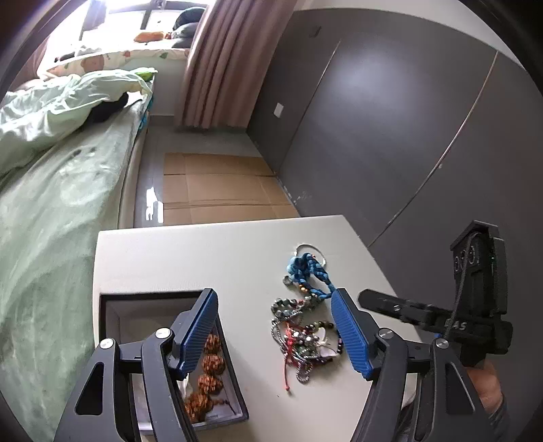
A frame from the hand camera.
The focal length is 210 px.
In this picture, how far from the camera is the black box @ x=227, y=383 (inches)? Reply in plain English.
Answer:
5.1 inches from the camera.
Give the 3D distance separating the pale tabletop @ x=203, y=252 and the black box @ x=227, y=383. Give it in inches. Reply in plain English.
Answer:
Around 6.7 inches.
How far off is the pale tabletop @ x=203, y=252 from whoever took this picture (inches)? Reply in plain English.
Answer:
It's about 10.3 inches away.
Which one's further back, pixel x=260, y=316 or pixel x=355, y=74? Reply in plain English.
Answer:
Pixel x=355, y=74 is more distant.
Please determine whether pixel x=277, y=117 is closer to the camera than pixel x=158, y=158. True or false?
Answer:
False
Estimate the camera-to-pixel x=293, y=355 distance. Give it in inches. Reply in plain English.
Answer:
Approximately 8.1 inches.
